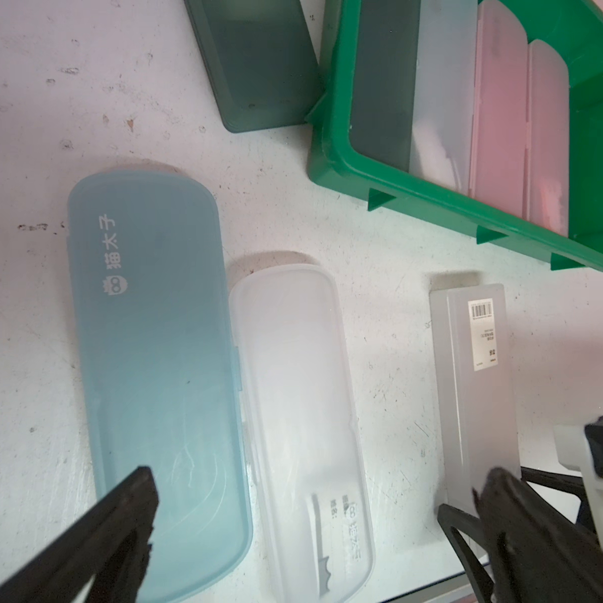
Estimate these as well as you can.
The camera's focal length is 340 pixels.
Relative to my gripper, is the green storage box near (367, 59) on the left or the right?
right

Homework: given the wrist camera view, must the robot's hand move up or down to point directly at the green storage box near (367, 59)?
up

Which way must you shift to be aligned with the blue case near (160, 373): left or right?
left

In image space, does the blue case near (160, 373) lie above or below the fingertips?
above

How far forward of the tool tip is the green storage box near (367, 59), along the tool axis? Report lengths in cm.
22.0cm

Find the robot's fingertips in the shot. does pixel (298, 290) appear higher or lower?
higher

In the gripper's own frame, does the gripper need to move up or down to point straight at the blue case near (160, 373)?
down

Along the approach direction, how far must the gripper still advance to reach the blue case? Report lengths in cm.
8.1cm

